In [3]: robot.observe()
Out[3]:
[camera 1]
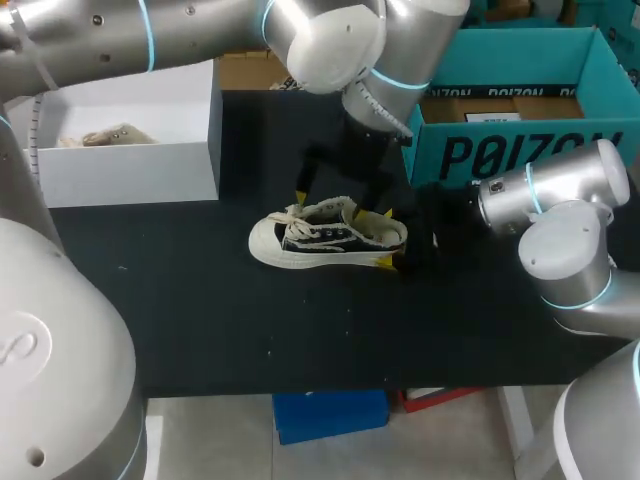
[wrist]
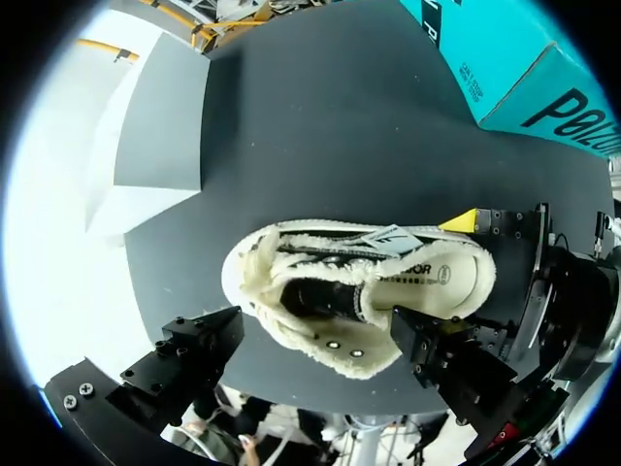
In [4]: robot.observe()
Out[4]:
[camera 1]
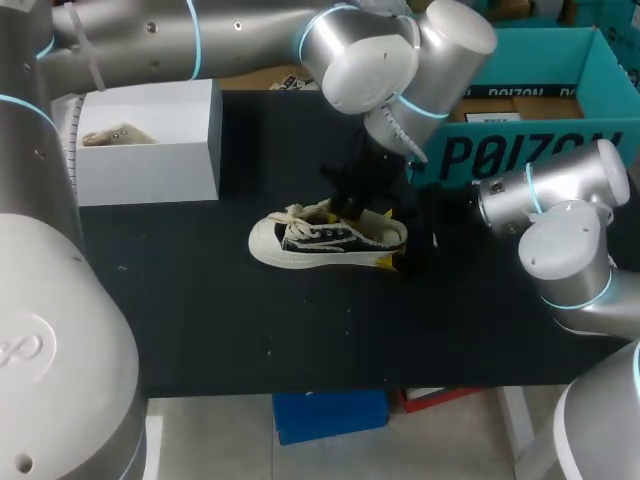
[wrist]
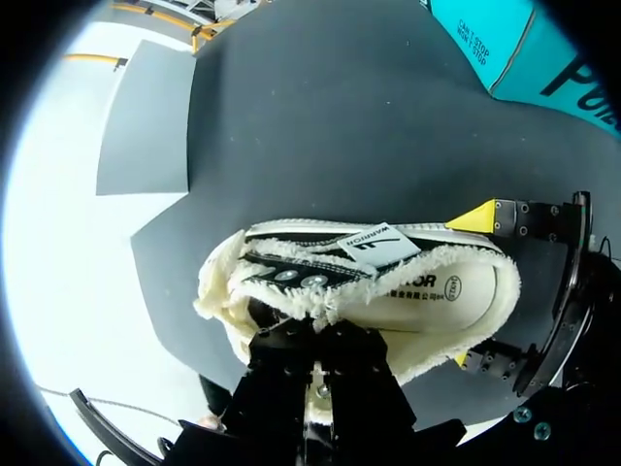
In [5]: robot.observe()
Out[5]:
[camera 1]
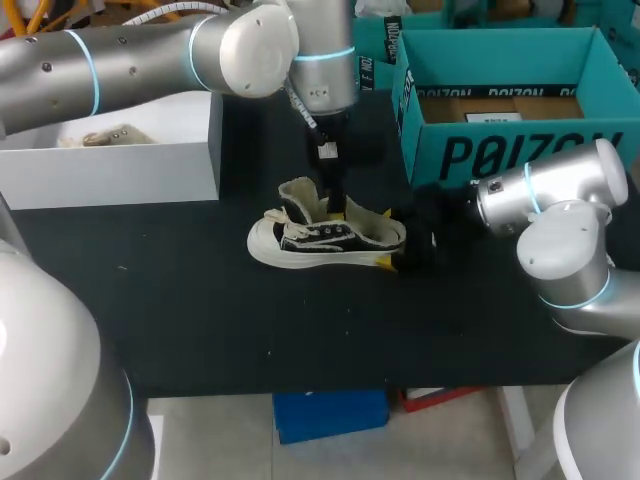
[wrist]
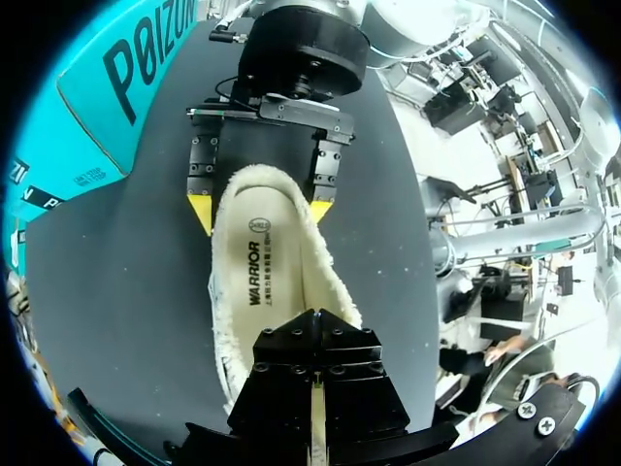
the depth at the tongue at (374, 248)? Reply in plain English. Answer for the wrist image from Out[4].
Judging by eye, the tongue at (374, 248) is 105 mm from the camera.
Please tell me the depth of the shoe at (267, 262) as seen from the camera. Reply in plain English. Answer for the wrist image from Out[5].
The camera is separated from the shoe at (267, 262) by 161 mm.
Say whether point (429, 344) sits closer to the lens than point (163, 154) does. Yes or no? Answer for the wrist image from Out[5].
No.
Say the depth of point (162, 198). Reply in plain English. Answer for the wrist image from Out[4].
The camera's distance to point (162, 198) comes out to 224 mm.
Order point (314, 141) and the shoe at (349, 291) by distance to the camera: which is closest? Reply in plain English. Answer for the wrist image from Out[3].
Of point (314, 141) and the shoe at (349, 291), the lower depth value goes to the shoe at (349, 291).
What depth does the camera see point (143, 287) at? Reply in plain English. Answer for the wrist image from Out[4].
Point (143, 287) has a depth from the camera of 403 mm.
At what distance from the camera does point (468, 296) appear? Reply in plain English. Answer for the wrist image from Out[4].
The distance between the lens and point (468, 296) is 105 mm.
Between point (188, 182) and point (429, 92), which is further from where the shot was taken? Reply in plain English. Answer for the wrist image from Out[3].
Between point (429, 92) and point (188, 182), the one lying at greater depth is point (188, 182).
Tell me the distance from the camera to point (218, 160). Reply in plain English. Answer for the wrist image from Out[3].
Along the camera's viewing axis, point (218, 160) is 247 mm out.
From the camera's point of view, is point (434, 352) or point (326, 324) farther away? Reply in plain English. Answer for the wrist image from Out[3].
Comparing how far point (326, 324) and point (434, 352) are from the camera, the farther is point (326, 324).
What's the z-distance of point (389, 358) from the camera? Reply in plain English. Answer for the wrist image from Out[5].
Point (389, 358) has a depth from the camera of 222 mm.
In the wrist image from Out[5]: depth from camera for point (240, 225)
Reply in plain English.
Seen from the camera, point (240, 225) lies at a depth of 155 mm.
